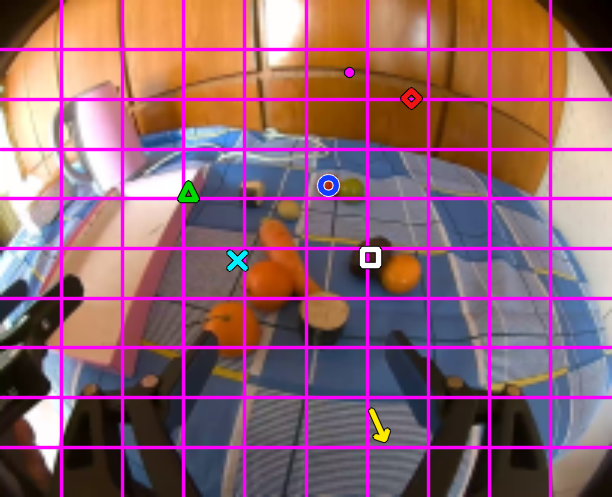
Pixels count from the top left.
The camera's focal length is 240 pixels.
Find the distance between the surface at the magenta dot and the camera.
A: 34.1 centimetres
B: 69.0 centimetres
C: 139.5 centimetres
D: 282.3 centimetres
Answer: A
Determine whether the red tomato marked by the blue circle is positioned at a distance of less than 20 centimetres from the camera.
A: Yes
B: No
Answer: B
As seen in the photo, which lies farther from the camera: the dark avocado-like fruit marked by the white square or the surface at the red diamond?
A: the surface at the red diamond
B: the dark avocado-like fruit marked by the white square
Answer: A
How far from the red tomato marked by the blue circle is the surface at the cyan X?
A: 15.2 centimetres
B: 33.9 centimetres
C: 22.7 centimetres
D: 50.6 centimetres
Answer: A
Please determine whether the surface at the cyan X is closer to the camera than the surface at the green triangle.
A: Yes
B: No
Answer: A
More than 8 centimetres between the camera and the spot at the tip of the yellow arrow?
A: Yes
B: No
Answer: A
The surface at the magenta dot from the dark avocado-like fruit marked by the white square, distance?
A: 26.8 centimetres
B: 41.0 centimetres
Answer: B
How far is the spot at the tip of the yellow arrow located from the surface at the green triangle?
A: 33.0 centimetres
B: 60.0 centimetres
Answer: A
